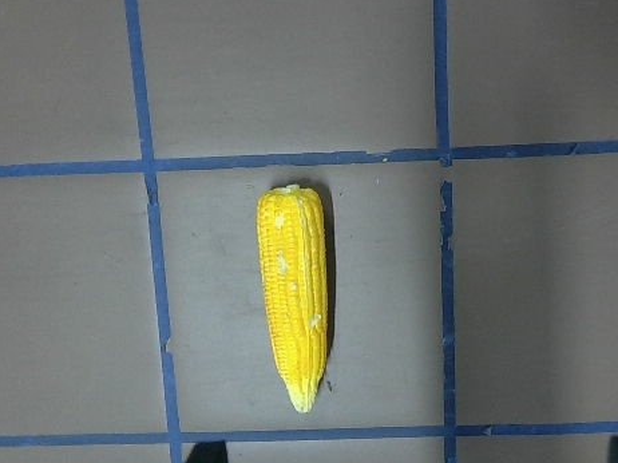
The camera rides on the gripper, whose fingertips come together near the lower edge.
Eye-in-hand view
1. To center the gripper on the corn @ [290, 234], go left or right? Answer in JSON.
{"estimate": "left"}
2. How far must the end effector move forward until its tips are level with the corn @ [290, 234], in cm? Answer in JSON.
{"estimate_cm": 30.5}
